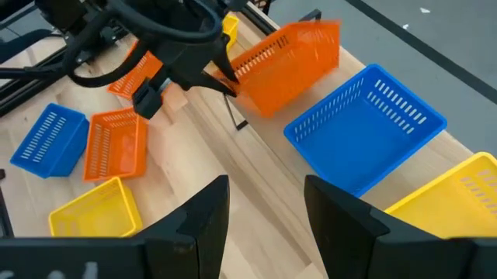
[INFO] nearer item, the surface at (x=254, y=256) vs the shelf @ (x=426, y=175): the shelf @ (x=426, y=175)
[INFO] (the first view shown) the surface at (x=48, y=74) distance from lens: 65.7 centimetres
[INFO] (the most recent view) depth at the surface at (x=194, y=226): 6.3 centimetres
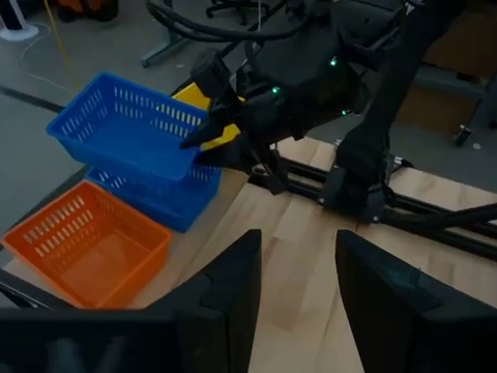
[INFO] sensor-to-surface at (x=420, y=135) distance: 228.0 centimetres
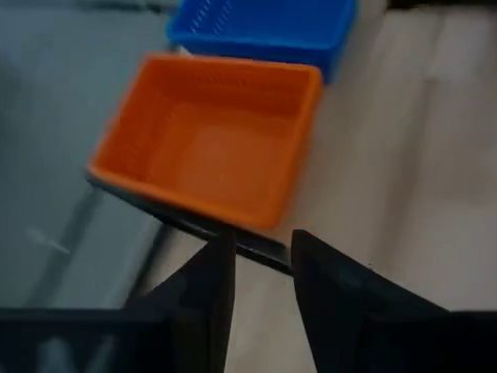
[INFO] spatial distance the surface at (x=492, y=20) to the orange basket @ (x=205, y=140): 39.7 centimetres
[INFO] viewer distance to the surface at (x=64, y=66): 212.8 centimetres
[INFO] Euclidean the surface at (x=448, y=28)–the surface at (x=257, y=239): 40.4 centimetres
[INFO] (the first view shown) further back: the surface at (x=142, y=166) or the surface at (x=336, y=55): the surface at (x=142, y=166)
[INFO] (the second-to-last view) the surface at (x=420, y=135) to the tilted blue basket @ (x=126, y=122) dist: 226.7 centimetres
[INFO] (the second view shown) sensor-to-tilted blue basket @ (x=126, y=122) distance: 51.1 centimetres
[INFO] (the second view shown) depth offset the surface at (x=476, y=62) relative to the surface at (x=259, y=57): 163.5 centimetres
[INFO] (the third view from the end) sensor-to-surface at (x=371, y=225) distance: 6.4 centimetres
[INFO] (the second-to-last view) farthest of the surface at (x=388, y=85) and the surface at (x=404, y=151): the surface at (x=404, y=151)
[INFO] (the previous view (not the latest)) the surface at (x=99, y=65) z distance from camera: 282.1 centimetres
